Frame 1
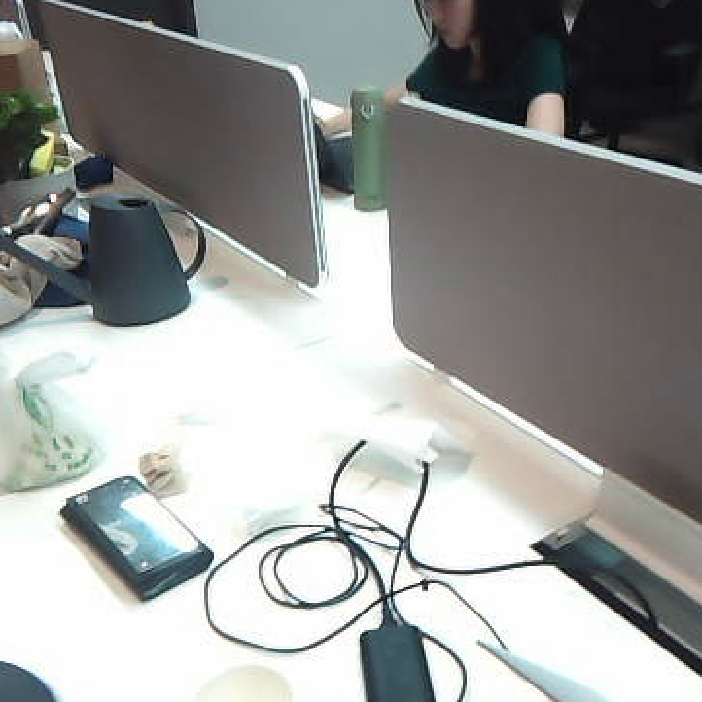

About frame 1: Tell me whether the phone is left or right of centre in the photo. left
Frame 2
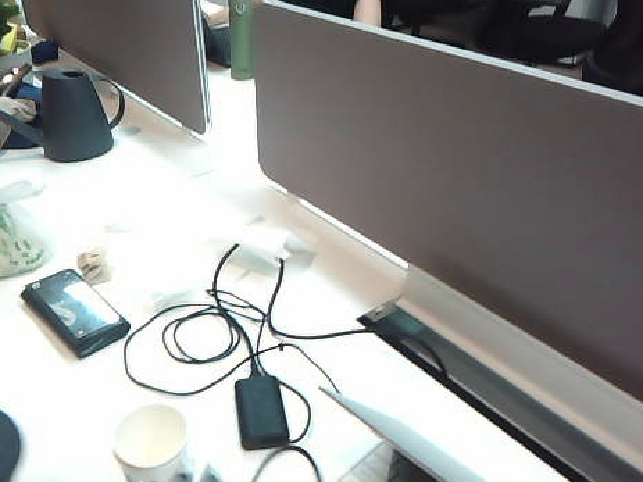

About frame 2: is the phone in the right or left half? left
